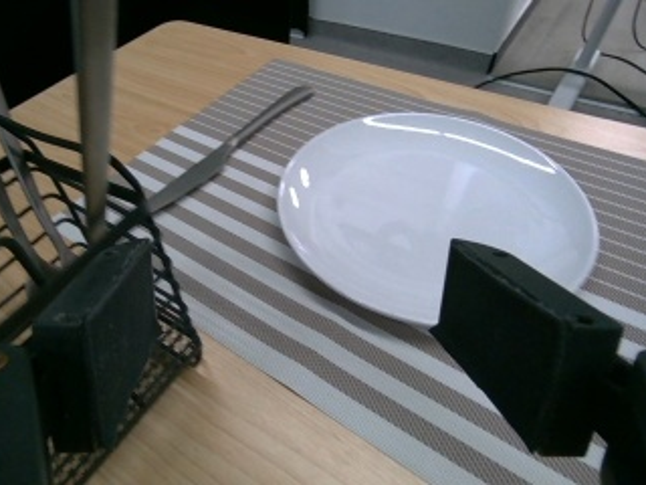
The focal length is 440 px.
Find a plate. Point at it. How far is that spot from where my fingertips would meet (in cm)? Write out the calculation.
Where the fingertips would meet: pixel (294, 267), depth ≈ 11.2 cm
Plate: pixel (439, 207), depth ≈ 30.7 cm
Ahead = object depth − fingertip depth = 30.7 − 11.2 = 19.5 cm
Right of the fingertips ≈ 11.7 cm
Down from the fingertips ≈ -3.1 cm
Distance = √(ahead² + right² + down²) = √(19.5² + 11.7² + (-3.1)²) = 23.0 cm
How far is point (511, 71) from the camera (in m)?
1.609
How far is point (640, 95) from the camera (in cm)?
148.2
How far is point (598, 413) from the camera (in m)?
0.069
